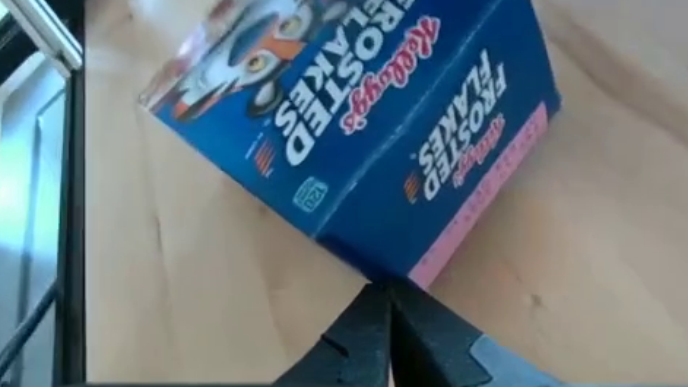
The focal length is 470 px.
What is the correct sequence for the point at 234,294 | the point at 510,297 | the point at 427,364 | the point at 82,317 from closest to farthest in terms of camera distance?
the point at 427,364, the point at 510,297, the point at 234,294, the point at 82,317

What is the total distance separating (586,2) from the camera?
0.495 ft

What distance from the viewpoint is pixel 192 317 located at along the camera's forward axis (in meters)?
0.180

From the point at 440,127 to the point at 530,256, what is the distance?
0.155ft

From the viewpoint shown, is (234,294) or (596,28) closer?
(596,28)

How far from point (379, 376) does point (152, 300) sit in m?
0.161

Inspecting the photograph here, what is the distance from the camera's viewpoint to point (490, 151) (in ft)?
0.376

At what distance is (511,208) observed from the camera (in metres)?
0.133

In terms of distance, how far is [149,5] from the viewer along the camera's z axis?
1.149 feet

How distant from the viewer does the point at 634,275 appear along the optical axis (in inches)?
4.30

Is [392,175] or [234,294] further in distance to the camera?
[234,294]

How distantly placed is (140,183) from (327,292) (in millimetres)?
139

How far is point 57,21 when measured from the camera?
37.5 centimetres

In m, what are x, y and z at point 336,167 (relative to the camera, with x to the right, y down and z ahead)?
(-0.001, -0.005, 0.095)

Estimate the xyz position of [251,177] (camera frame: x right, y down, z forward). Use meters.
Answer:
(-0.020, -0.003, 0.104)

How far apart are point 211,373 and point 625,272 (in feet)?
0.432

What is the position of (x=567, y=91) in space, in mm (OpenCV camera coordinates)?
(66, -30, 140)

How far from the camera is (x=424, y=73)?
0.322 ft

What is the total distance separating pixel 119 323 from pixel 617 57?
0.209m

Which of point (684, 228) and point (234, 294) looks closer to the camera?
point (684, 228)

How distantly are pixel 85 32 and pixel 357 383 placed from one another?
1.430 feet

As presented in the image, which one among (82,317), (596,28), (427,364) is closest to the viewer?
(427,364)

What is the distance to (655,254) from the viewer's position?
0.109 meters
